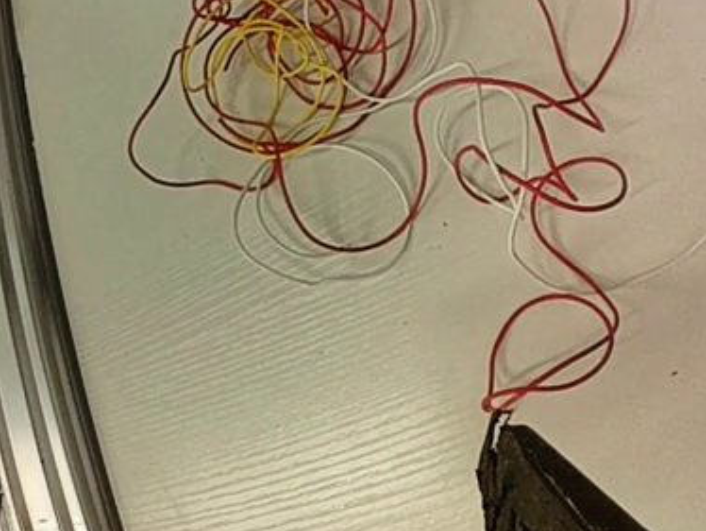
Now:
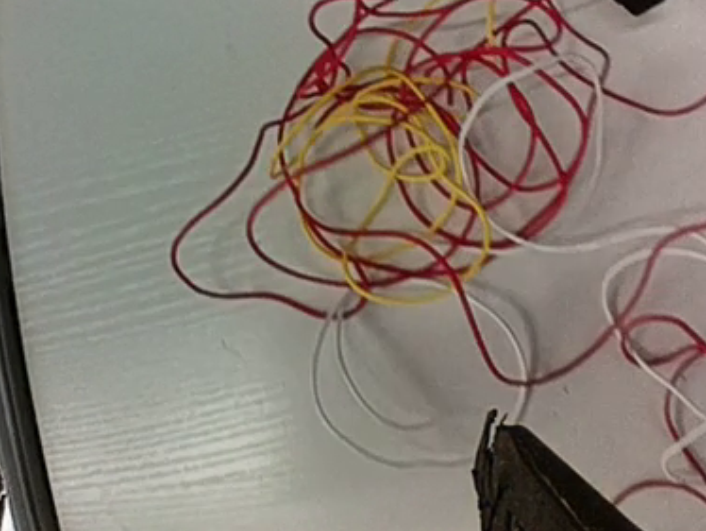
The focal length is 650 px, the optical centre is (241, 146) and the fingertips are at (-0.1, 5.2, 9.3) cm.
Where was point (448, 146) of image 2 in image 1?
[314, 42]
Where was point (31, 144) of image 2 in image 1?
[54, 129]
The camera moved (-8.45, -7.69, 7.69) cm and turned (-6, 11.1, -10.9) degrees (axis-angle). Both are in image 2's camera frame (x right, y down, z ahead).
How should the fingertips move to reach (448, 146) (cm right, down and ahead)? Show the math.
Match in image 1: (314, 42)
Lens distortion: small
With the camera's turn undone = (314, 42) rotated by (6, -11.1, 10.9) degrees = (214, -24)
Disparity in x = 214 - 448 = -234 px
Pixels from centre = 214 - 241 = -27 px
Depth = (focal length × move right - pixels from centre × move ahead) / disparity = (650 × (-8.45) - (-27) × 7.69) / (-234) = (-5492.5 - (-207.63)) / (-234) = -5284.87 / (-234) = 22.6 cm
Right of the camera ≈ 7.4 cm
Down from the camera ≈ 0.0 cm
From the fingertips = (right, down, depth) - fingertips = (7.4, 0.0, 22.6) - (-0.1, 5.2, 9.3) = (7.5, -5.2, 13.3) cm
If I closed now, would that point be between the fingertips? no
